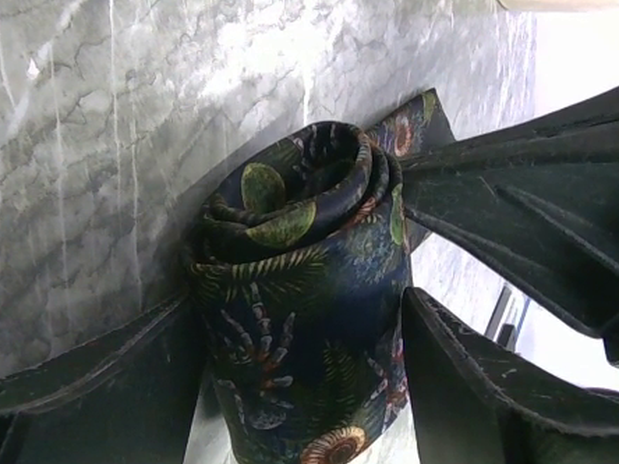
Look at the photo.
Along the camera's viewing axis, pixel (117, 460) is 8.9 cm out.
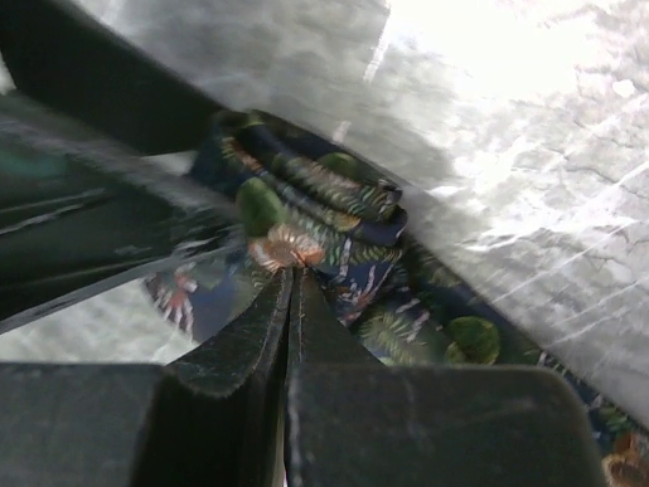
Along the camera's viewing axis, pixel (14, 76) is 16.5 cm out.
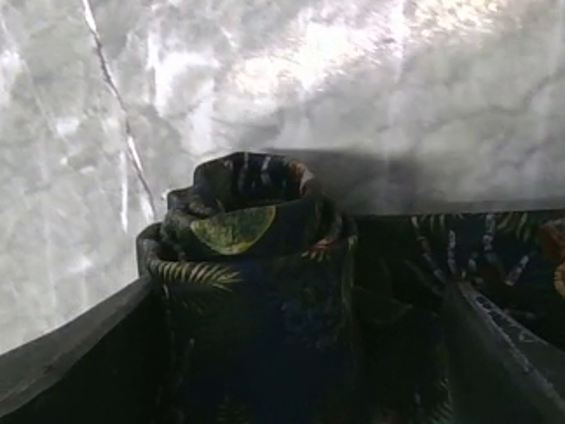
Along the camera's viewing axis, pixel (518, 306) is 14.8 cm out.
